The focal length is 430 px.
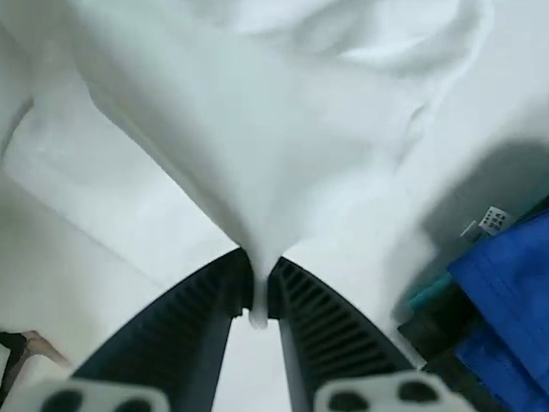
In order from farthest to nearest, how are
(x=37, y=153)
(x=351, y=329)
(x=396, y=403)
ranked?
1. (x=37, y=153)
2. (x=351, y=329)
3. (x=396, y=403)

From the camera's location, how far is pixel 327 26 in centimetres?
20.1

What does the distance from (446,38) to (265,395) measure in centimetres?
20.5

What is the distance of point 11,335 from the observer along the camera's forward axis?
0.184m

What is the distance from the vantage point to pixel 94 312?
0.194 meters

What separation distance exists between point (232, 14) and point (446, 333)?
0.185 metres

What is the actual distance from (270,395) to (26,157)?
0.161 metres

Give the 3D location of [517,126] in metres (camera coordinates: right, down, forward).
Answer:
(0.136, -0.044, 0.239)

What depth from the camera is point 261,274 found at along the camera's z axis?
0.422ft

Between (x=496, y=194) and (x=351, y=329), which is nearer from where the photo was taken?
(x=351, y=329)

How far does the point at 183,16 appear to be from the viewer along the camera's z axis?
18.0 centimetres

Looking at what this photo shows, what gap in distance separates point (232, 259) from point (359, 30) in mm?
137

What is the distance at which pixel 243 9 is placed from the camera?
0.189 meters

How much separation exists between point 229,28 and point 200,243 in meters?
0.097

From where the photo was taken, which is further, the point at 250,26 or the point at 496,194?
the point at 496,194

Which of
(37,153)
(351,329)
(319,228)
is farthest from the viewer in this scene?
(319,228)

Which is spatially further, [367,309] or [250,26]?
[367,309]

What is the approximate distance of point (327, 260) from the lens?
0.220m

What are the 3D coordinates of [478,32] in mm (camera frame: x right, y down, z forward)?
(106, -90, 223)

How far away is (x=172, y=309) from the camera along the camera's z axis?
104 mm

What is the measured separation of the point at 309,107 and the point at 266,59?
2.9cm

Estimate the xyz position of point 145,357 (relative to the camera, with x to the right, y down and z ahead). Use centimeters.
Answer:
(-2.6, 3.0, 8.7)

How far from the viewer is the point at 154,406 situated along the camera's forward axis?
7.2cm
